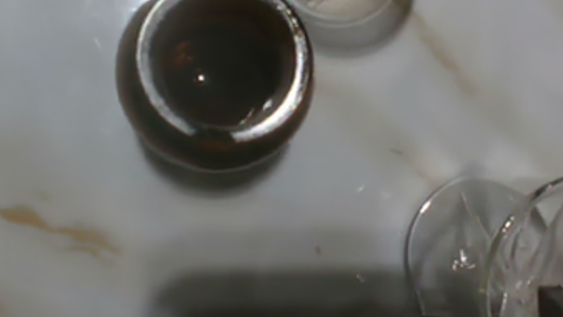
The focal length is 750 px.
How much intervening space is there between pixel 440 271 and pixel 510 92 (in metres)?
0.078

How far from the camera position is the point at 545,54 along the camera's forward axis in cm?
30.3

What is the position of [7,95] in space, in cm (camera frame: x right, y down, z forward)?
(-9.4, -2.2, 27.5)

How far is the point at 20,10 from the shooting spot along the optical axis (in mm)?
275

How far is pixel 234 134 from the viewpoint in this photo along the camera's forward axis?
0.193 metres

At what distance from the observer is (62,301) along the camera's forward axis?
0.918ft

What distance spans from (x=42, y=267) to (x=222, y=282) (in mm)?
63

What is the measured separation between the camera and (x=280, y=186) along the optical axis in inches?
11.40

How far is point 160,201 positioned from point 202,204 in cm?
1.5

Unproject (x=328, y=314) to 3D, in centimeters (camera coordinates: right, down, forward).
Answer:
(1.8, 6.0, 29.4)

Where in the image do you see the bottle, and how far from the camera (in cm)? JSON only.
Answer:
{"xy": [215, 70], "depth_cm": 19.4}

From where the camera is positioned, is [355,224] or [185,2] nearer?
[185,2]

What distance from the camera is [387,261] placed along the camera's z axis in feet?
0.972

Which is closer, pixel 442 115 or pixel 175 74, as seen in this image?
pixel 175 74

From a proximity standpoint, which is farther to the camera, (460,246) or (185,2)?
(460,246)

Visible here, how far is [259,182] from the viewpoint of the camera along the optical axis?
0.288 m

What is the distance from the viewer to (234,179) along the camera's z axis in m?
0.287
